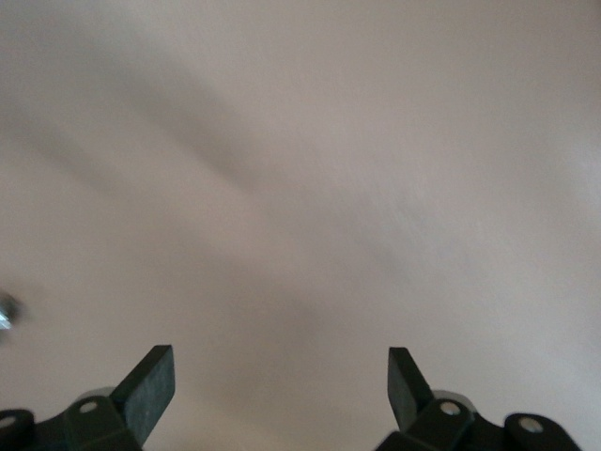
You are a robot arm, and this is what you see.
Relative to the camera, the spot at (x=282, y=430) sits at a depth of 37 cm.
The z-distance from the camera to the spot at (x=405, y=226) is 30 cm.
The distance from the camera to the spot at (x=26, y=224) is 26 cm.
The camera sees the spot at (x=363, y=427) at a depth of 39 cm.
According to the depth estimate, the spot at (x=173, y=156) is 26 cm from the camera.
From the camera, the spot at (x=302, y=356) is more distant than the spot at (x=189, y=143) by 8 cm.
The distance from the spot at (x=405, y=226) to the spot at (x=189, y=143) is 18 cm.
